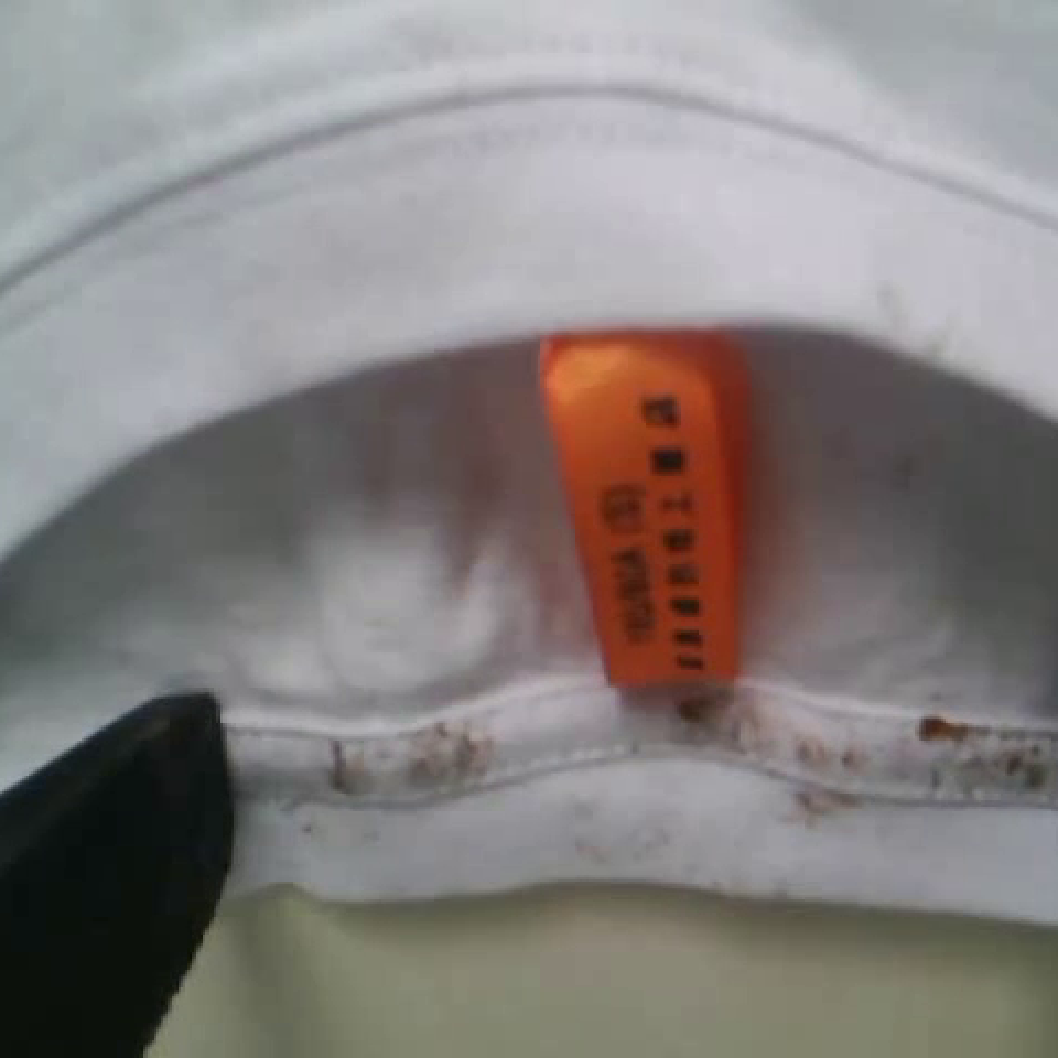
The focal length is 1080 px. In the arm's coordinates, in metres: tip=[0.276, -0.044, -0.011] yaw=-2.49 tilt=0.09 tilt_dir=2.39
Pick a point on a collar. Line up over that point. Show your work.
Collar: at (646, 772)
Where the gripper would land: (656, 769)
Gap right in the image ≈ -0.001 m
Gap up in the image ≈ 0.003 m
Image right, in the arm's axes = (cos(yaw), sin(yaw)) = (cos(-2.49), sin(-2.49)) = (-0.795, -0.606)
Image up, in the arm's axes = (-sin(yaw), cos(yaw)) = (0.606, -0.795)
Move = gap right · image right + gap up · image up = -0.001 · (-0.795, -0.606) + 0.003 · (0.606, -0.795) = (0.003, -0.002) m
Target = tip + move = (0.276, -0.044) + (0.003, -0.002) = (0.279, -0.046) m
Distance to move = √(0.003² + (-0.002)²) = 0.004 m
Lined up already (within 0.02 m)? 0.004 < 0.02, so yes
